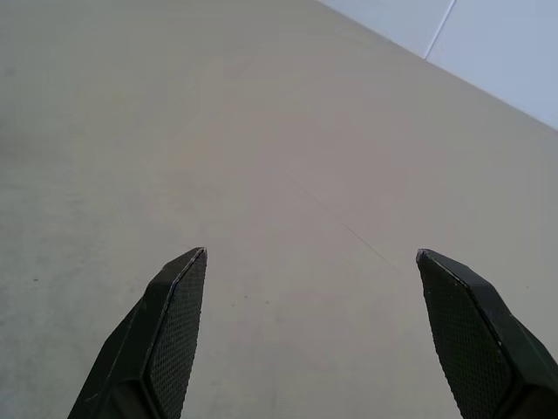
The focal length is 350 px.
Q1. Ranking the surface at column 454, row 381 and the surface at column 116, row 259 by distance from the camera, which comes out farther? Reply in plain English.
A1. Between the surface at column 116, row 259 and the surface at column 454, row 381, the one that lies farther from the camera is the surface at column 116, row 259.

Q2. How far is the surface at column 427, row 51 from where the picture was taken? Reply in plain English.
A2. The distance between the lens and the surface at column 427, row 51 is 0.577 meters.

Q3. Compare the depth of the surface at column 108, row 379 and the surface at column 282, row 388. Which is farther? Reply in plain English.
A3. Measured from the camera, the farther of the surface at column 108, row 379 and the surface at column 282, row 388 is the surface at column 282, row 388.

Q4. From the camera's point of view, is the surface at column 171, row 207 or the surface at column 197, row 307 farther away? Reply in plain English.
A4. Of the pair the surface at column 197, row 307 and the surface at column 171, row 207, the one farther out is the surface at column 171, row 207.

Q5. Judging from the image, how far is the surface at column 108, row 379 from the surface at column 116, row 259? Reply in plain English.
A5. Measured point to point, the surface at column 108, row 379 and the surface at column 116, row 259 are 0.143 meters apart.

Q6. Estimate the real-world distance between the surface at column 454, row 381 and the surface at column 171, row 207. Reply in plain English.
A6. Going straight from the surface at column 454, row 381 to the surface at column 171, row 207 covers 0.187 meters.

